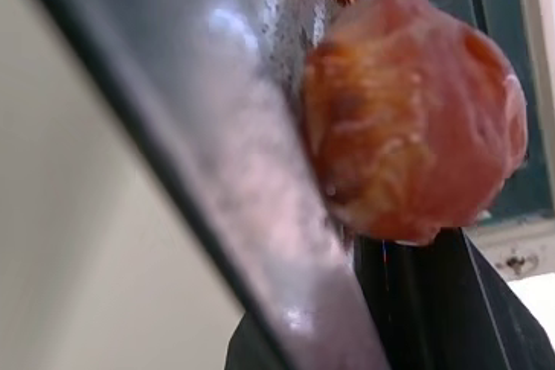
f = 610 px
Input: Estimate the sausage seen at <427, 181>'s real width, not how big it looks in the image.
a. 25 mm
b. 5 mm
c. 9 mm
d. 15 mm
Output: a. 25 mm
Input: Camera-to-sausage seen at <427, 181> range?
a. 99 mm
b. 61 mm
Output: b. 61 mm
